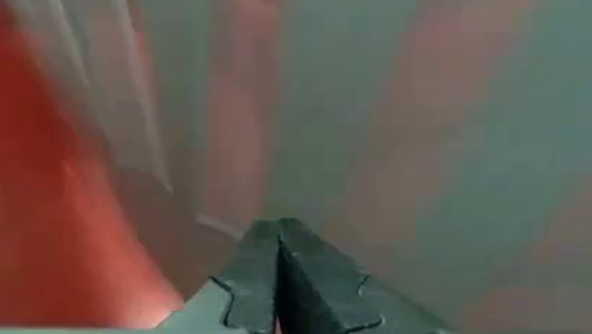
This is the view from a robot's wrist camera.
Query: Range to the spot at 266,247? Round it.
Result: approximately 0.09 m
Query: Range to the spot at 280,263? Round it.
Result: approximately 0.09 m
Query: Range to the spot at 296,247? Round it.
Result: approximately 0.09 m
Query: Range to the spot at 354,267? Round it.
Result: approximately 0.08 m
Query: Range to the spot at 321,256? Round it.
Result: approximately 0.08 m
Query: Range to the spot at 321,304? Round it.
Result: approximately 0.07 m
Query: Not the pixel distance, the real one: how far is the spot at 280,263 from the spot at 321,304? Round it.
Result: approximately 0.02 m
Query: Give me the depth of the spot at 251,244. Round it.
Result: approximately 0.09 m
